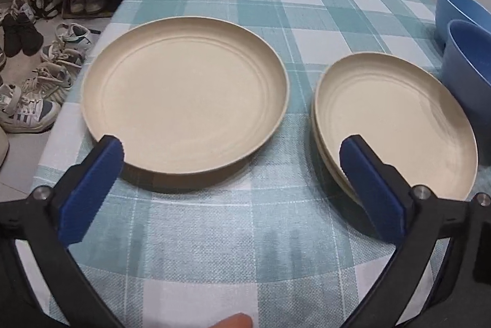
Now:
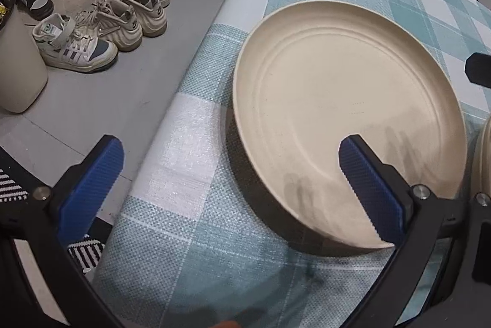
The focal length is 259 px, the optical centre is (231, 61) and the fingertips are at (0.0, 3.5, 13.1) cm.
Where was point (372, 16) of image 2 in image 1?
[203, 20]
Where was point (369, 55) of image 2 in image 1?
[199, 50]
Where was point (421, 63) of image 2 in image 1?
[249, 44]
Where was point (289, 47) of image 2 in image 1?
[128, 59]
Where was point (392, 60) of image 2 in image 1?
[221, 48]
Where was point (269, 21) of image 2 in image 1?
[112, 45]
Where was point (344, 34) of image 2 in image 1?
[178, 40]
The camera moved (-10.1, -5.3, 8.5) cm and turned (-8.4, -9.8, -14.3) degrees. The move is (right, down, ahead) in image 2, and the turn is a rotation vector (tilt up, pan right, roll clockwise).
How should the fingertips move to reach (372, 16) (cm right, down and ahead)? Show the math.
Match in image 1: (203, 20)
Lens distortion: too large to triangulate
Estimated depth ≈ 21.5 cm
Right of the camera ≈ 13.3 cm
Down from the camera ≈ -4.2 cm
Offset = (right, down, depth) - fingertips = (13.3, -4.2, 21.5) - (0.0, 3.5, 13.1) = (13.3, -7.7, 8.4) cm
Is that point where the fingertips would close? no
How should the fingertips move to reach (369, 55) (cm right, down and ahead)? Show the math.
Match in image 1: (199, 50)
Lens distortion: too large to triangulate
Estimated depth ≈ 20.8 cm
Right of the camera ≈ 12.3 cm
Down from the camera ≈ -0.5 cm
Offset = (right, down, depth) - fingertips = (12.3, -0.5, 20.8) - (0.0, 3.5, 13.1) = (12.3, -4.0, 7.7) cm
Is that point where the fingertips would close? no
